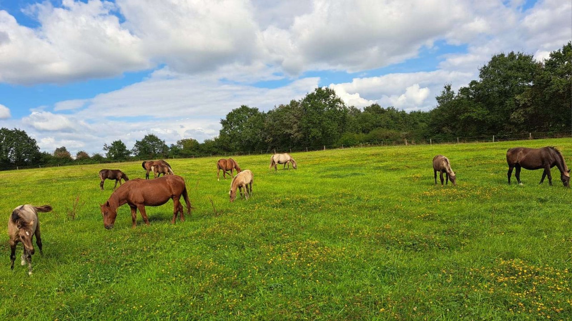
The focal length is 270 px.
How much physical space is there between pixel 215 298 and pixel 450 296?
13.5 ft

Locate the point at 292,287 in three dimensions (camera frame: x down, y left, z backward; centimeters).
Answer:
(241, -12, -504)

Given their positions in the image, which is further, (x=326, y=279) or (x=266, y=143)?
(x=266, y=143)

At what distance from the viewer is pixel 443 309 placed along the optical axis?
14.1 ft

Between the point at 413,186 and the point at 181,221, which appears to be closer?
the point at 181,221

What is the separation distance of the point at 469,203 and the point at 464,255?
5.09 meters

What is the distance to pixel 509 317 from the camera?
13.5ft

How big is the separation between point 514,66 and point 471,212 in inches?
2330

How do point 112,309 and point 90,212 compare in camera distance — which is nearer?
point 112,309

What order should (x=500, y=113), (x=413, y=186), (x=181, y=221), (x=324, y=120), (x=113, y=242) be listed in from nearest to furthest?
1. (x=113, y=242)
2. (x=181, y=221)
3. (x=413, y=186)
4. (x=500, y=113)
5. (x=324, y=120)

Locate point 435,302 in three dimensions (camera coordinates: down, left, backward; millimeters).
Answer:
(2387, -2511, -4477)

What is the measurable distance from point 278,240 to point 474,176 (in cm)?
1456

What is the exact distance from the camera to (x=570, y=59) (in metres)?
43.4

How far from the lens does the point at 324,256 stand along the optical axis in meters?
6.18

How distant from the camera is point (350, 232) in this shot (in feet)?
25.2

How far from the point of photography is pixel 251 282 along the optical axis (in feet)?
17.2

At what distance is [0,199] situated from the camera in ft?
54.5

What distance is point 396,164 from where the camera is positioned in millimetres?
24141

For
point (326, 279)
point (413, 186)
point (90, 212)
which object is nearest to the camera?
point (326, 279)

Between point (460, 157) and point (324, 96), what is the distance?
50.4m

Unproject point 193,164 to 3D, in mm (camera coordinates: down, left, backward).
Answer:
(722, 14983, -43062)

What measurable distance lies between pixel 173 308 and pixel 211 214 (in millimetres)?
6161

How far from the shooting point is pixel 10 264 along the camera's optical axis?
6.38m
